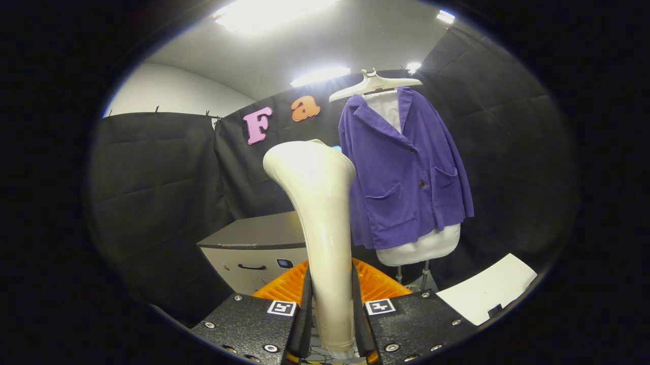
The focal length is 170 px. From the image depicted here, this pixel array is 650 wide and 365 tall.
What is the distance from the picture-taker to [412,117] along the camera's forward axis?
417 millimetres

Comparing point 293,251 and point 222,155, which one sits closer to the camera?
point 293,251

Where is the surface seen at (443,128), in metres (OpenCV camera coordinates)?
(0.347, -0.213, 0.392)

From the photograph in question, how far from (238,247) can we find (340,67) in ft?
10.49

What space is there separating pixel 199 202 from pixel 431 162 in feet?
4.27

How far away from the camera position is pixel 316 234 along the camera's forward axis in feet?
0.38

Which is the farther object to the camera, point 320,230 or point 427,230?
point 427,230

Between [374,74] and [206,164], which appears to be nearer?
[374,74]

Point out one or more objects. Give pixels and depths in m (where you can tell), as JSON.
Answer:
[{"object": "grey cabinet", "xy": [253, 248], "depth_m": 0.398}, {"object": "white hanger", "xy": [374, 83]}, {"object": "cream garment steamer", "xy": [319, 203], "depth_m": 0.121}, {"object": "white dress form", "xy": [421, 248], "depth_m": 0.446}, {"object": "purple corduroy jacket", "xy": [404, 167], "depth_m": 0.450}]

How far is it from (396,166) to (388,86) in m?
0.33

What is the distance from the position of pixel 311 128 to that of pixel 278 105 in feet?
1.25

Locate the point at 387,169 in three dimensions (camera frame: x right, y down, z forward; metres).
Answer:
(0.168, -0.067, 0.461)

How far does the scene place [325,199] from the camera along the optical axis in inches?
4.78

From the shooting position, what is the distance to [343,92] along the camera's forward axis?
0.49 meters

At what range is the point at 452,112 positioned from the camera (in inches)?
29.16

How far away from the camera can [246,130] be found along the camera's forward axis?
1135mm

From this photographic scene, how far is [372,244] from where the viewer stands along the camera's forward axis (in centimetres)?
48.9

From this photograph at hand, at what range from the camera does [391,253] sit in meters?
0.45
